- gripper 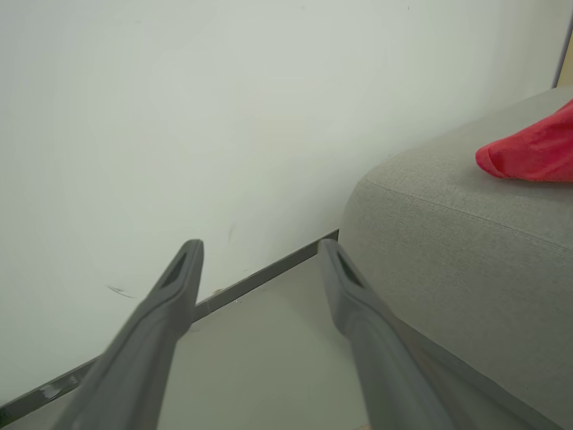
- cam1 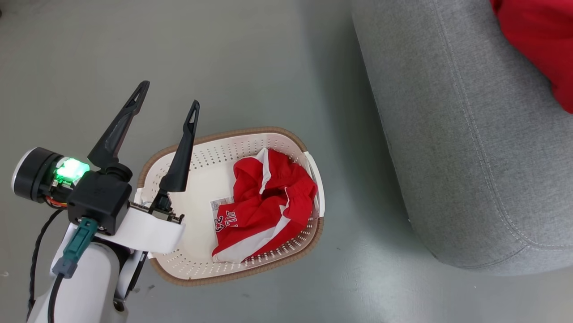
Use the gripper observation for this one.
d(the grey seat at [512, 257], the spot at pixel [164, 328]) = 16.7 inches
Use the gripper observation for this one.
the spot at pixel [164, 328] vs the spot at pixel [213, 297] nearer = the spot at pixel [164, 328]
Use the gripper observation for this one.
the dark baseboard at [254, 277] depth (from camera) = 32.0 inches
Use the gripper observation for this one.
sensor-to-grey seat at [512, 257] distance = 14.4 inches
